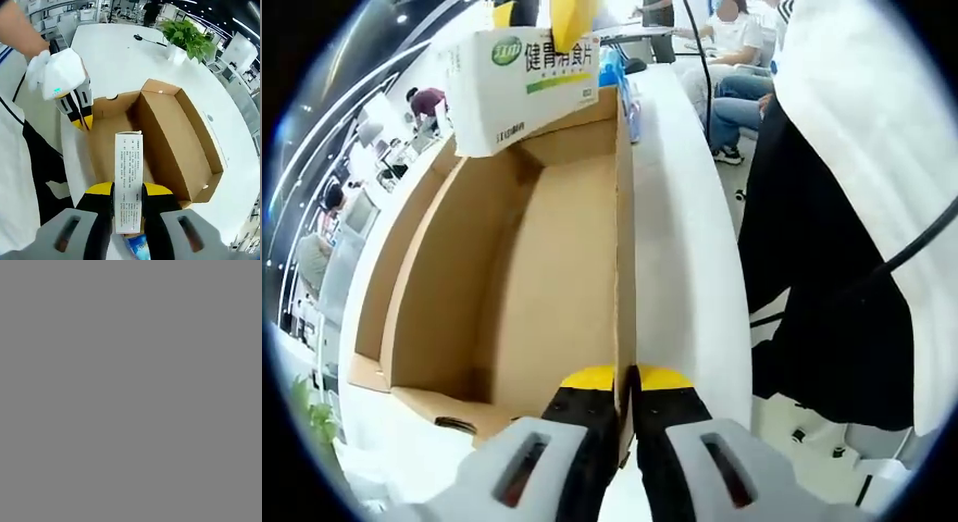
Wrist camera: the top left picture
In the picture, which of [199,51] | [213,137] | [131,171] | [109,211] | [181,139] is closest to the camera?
[109,211]

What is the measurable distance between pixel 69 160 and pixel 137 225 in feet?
0.784

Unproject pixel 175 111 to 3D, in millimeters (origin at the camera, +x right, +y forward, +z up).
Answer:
(134, 313, 53)

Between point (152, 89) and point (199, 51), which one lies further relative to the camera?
point (199, 51)

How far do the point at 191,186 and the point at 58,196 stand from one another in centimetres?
104.9

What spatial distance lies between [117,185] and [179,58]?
2.582 feet

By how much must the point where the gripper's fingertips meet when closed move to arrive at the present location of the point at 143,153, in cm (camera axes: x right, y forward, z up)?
(3.1, 17.5, -0.4)

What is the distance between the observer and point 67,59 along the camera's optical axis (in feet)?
0.389

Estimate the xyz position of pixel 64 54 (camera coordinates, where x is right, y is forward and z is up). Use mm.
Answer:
(-90, 114, 107)

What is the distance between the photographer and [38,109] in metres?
1.104

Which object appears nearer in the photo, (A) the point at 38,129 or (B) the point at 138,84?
(B) the point at 138,84

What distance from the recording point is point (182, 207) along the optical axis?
6.90 inches

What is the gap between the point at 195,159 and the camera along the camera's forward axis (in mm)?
255

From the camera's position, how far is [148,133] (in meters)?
0.291

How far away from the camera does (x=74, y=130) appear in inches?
11.80

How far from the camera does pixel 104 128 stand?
0.316m

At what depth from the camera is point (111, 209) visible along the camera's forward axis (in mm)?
74

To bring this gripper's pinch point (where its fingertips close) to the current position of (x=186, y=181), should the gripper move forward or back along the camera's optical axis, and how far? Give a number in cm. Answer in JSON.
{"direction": "forward", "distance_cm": 8.0}

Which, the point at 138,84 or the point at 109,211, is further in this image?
the point at 138,84

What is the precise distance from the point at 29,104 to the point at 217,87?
2104 millimetres

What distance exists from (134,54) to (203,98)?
466mm

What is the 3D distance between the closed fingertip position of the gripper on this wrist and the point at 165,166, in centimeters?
14.3

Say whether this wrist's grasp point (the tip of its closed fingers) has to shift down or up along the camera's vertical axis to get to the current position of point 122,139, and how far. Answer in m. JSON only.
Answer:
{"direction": "up", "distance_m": 0.050}

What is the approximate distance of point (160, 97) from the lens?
1.011 ft

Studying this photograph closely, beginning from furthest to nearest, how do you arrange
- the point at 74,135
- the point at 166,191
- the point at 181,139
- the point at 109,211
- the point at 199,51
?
the point at 199,51 → the point at 74,135 → the point at 181,139 → the point at 166,191 → the point at 109,211

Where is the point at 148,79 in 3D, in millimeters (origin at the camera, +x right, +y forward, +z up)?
(46, 263, 124)

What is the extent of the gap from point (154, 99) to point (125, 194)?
0.246 metres
